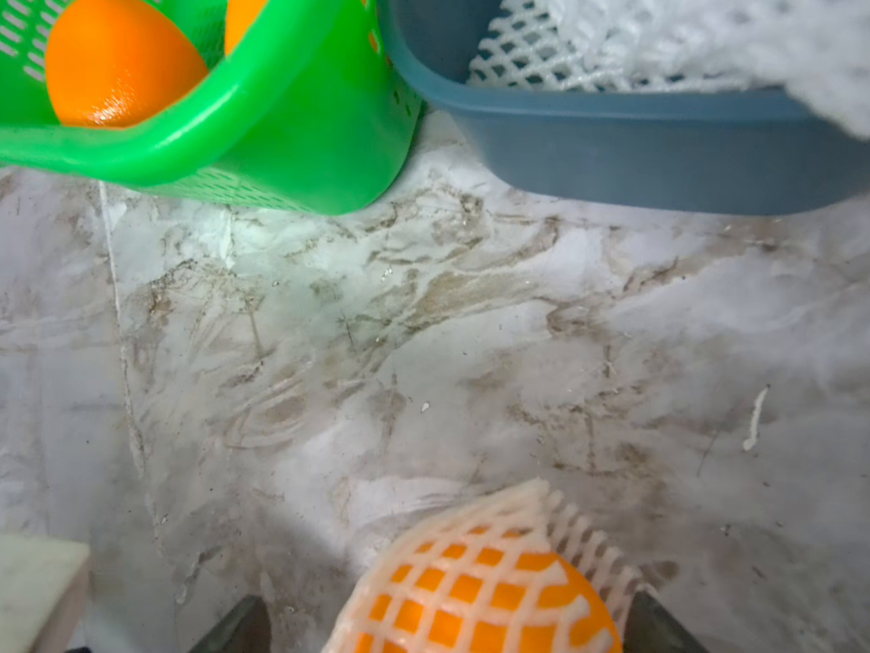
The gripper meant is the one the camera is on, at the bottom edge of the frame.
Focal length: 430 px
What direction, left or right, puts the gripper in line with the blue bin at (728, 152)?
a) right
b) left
a
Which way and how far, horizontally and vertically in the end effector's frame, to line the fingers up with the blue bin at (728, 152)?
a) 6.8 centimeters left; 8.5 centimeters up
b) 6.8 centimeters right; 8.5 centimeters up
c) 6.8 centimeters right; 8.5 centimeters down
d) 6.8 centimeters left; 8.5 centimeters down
b
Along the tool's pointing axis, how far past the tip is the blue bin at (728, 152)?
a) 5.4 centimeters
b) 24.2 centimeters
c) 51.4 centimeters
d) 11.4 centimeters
a
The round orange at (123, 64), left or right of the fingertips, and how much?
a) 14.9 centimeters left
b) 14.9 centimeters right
a
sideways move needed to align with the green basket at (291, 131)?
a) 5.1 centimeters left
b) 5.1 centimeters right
a
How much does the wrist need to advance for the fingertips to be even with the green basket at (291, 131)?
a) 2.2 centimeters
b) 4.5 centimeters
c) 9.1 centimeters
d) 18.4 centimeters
c
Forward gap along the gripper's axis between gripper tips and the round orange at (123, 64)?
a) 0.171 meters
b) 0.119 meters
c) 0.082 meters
a
